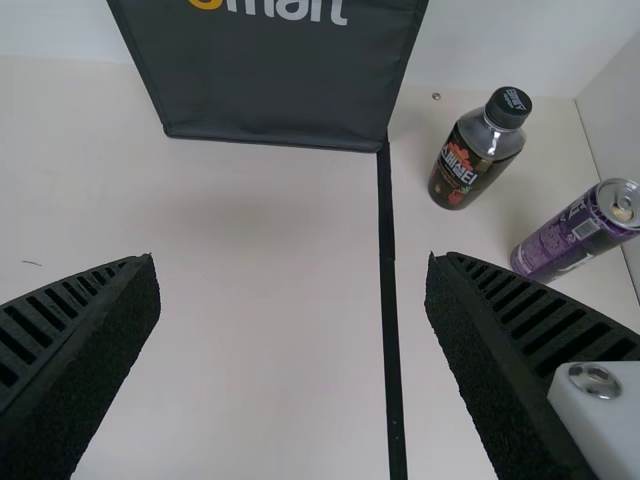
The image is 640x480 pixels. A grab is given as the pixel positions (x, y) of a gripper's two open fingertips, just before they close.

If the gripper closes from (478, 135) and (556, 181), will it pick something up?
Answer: No

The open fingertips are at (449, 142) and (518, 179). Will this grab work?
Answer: No

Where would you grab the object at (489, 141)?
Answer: [[462, 112], [528, 146]]

